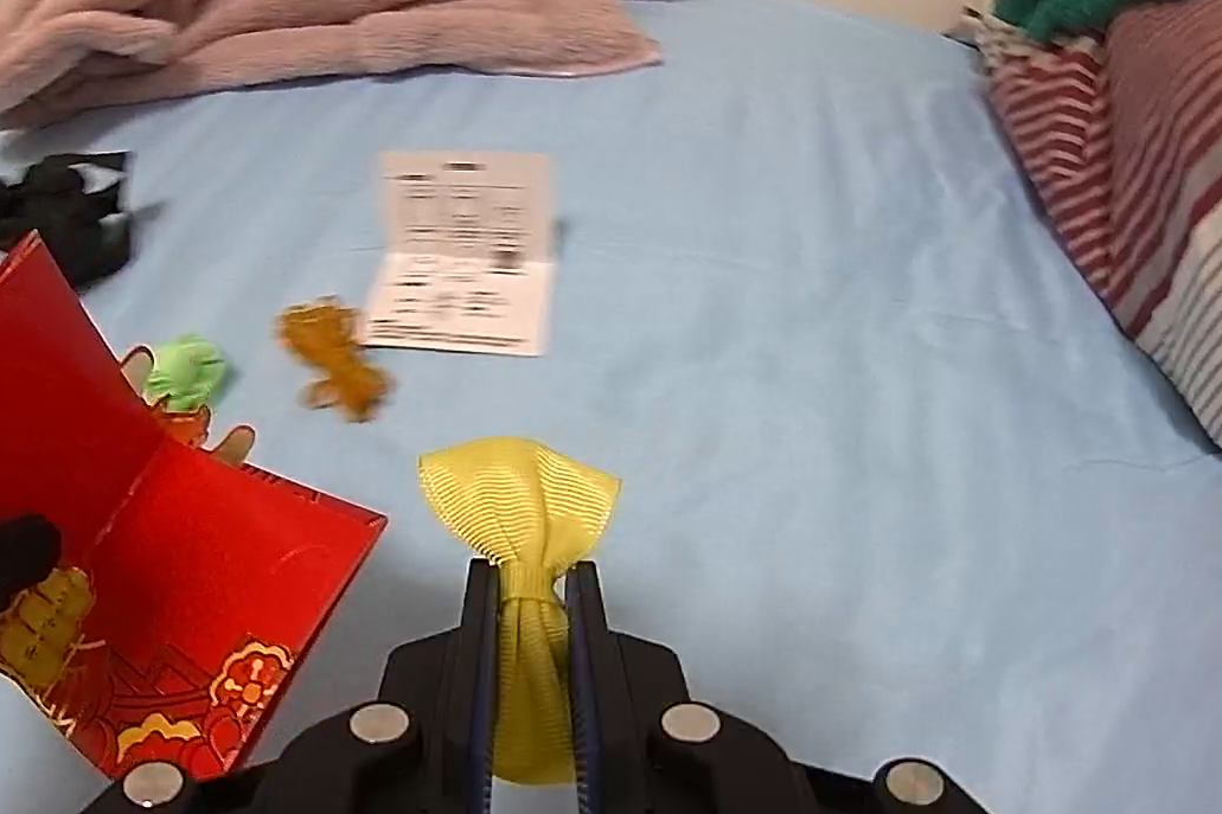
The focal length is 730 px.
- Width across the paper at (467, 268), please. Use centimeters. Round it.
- From the image, the width of the paper at (467, 268) is estimated at 9 cm.
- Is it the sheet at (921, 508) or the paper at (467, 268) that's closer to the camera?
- Of the two, the sheet at (921, 508) and the paper at (467, 268), the one nearest the camera is the sheet.
